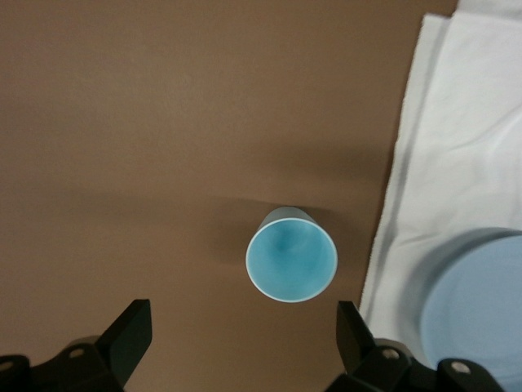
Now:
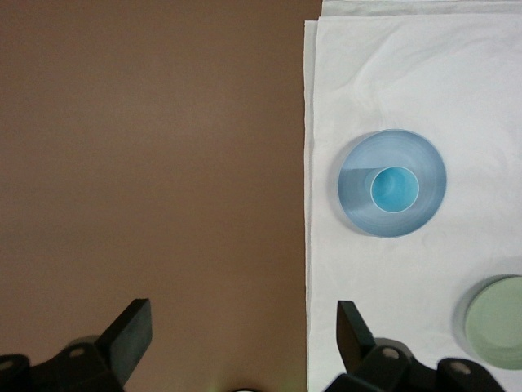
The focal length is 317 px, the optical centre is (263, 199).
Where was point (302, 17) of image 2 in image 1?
[421, 8]
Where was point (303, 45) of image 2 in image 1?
[413, 59]
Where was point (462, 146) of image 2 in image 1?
out of view
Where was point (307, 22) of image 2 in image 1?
[427, 18]
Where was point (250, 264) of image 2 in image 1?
out of view
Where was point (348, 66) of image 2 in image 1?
[484, 111]
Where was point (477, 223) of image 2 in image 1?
out of view
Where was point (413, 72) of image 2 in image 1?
out of view
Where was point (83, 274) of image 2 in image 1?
out of view
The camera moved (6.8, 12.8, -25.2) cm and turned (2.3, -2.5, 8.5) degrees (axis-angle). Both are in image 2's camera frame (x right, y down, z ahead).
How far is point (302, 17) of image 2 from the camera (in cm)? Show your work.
In image 1: (421, 8)
Lens distortion: small
Without the rotation = (421, 8) rotated by (-2.3, 2.5, -8.5) degrees = (405, -1)
Parallax in x = 405 − 302 = 103 px
Pixels from centre = 405 − 263 = 142 px
Depth = (focal length × move right − pixels from centre × move ahead) ÷ parallax = (317 × 6.8 − 142 × (-25.2)) ÷ 103 = (2155.6 − (-3578.4)) ÷ 103 = 5734 ÷ 103 = 55.7 cm
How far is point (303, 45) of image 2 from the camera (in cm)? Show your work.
In image 1: (413, 59)
Lens distortion: small
Without the rotation = (413, 59) rotated by (-2.3, 2.5, -8.5) degrees = (406, 50)
Parallax in x = 406 − 303 = 103 px
Pixels from centre = 406 − 263 = 143 px
Depth = (focal length × move right − pixels from centre × move ahead) ÷ parallax = (317 × 6.8 − 143 × (-25.2)) ÷ 103 = (2155.6 − (-3603.6)) ÷ 103 = 5759.2 ÷ 103 = 55.9 cm
